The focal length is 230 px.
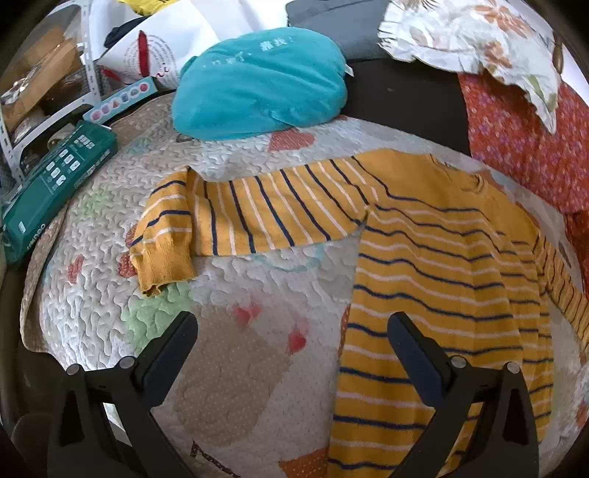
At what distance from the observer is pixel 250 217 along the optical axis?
275mm

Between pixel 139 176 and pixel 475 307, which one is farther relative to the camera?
pixel 139 176

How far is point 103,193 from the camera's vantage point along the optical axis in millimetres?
291

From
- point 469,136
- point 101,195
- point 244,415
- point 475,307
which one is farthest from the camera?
point 469,136

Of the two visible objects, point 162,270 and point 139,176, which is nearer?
point 162,270

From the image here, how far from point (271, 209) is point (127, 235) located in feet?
0.672

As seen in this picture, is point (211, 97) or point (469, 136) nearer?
point (211, 97)

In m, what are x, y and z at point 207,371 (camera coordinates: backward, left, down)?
(-0.165, 0.073, 0.108)

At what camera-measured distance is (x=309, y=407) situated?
150 millimetres

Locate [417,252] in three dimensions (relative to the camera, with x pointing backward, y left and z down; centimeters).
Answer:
(-22.2, -13.7, 0.6)

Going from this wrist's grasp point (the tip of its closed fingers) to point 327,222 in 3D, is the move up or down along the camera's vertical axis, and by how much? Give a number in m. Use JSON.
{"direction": "up", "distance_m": 0.064}

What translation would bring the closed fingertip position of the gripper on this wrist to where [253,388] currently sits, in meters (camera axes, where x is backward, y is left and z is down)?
(-0.028, 0.032, 0.082)

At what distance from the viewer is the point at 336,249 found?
0.834 feet

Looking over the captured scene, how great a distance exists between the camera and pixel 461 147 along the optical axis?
399 mm

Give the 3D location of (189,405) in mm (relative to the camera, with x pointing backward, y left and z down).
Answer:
(-145, 90, 138)

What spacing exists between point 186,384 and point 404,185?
14.21 inches

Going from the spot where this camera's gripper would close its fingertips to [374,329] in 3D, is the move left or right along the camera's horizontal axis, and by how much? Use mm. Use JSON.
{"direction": "right", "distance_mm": 71}

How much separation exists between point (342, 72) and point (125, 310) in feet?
1.705

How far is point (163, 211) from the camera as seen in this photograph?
8.34 inches

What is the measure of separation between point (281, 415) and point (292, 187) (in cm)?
27.1

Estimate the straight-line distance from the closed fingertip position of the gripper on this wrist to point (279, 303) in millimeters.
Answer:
83

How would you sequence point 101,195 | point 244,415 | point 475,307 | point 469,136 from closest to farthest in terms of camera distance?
point 244,415
point 475,307
point 101,195
point 469,136

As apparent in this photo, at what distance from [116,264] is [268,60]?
0.415 m

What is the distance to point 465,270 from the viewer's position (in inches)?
8.10

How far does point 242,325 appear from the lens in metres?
0.193

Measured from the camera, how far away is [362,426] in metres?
0.127

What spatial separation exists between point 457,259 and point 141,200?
0.445 meters
